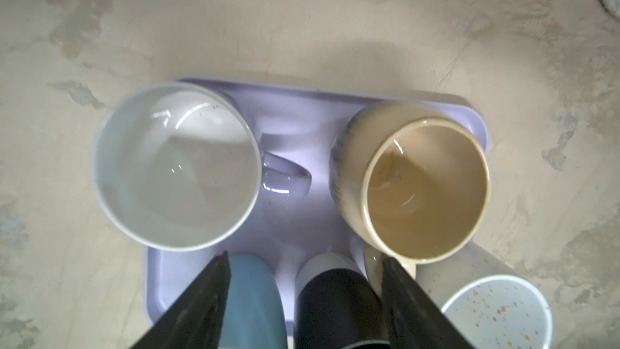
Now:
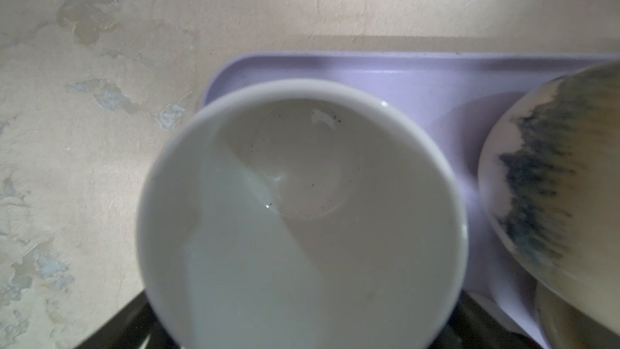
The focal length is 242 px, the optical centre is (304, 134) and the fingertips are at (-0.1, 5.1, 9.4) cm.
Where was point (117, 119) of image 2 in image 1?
[85, 112]
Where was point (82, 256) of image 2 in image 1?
[39, 217]
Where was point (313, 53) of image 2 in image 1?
[232, 80]
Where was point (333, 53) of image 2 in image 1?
[245, 81]
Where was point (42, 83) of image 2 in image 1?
[28, 80]
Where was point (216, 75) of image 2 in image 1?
[162, 87]
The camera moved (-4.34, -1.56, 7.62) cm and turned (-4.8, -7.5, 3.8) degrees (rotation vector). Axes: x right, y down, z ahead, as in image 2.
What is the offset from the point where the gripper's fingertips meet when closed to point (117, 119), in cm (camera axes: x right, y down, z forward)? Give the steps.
Match in image 1: (85, 112)
Lens distortion: small, but non-square pixels can throw off triangulation
Estimated depth ≈ 14.7 cm
Right of the camera = (x - centre x) · depth / focal length = (117 - 304) · 14.7 / 242 = -11.4 cm
Down from the camera = (y - centre y) · depth / focal length = (119 - 134) · 14.7 / 242 = -0.9 cm
Offset = (right, down, depth) - fingertips = (-11.4, -0.9, 14.7) - (-0.1, 5.1, 9.4) = (-11.3, -6.0, 5.3) cm
Between the fingers? no
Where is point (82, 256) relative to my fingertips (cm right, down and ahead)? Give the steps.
Match in image 1: (39, 217)
Lens distortion: small
With the camera's turn undone = (39, 217) rotated by (4.8, 7.5, -3.8) degrees = (110, 201)
Parallax in y = 201 - 256 = -55 px
Pixels from centre = 201 - 134 = 67 px
Depth = (focal length · move down - pixels from centre · move ahead) / parallax = (242 · (-1.56) - 67 · 7.62) / (-55) = (-377.52 - 510.54) / (-55) = -888.06 / (-55) = 16.1 cm
Right of the camera ≈ -14.8 cm
Down from the camera ≈ 7.8 cm
Offset = (right, down, depth) - fingertips = (-14.8, 7.8, 16.1) - (-0.1, 5.1, 9.4) = (-14.7, 2.7, 6.7) cm
Between the fingers? no
